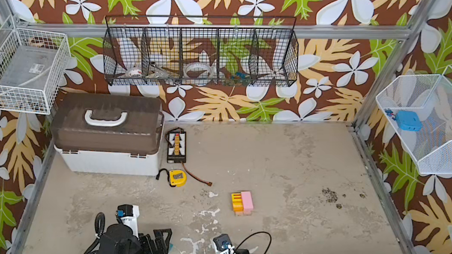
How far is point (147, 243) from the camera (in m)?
0.749
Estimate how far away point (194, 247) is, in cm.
91.5
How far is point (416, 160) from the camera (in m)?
0.727
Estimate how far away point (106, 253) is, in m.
0.643
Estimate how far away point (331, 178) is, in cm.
107.0
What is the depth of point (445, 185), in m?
0.843
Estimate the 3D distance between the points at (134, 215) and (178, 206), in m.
0.244
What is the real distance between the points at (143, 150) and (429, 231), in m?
0.860
